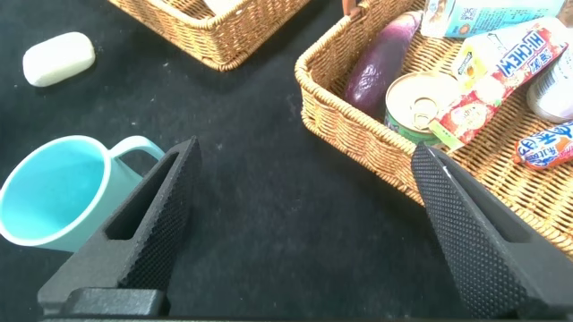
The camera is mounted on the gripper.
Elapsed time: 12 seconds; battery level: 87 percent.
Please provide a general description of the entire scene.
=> A light blue mug and a white, rounded object resembling a bar of soap rest on a dark surface. Two wicker baskets are partly visible, and the one on the right holds a purple eggplant, a can and several packaged items. Two dark gripper fingers extend into the view from the lower edge.
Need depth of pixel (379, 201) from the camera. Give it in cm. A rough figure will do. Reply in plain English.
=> 26 cm from the camera.
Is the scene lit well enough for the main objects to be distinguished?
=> Yes, the scene is brightly lit and the main objects are easy to distinguish.
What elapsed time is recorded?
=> 12 seconds
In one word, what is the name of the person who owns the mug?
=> Unknown
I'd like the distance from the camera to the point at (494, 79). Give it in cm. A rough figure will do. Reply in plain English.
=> 22 cm or so.
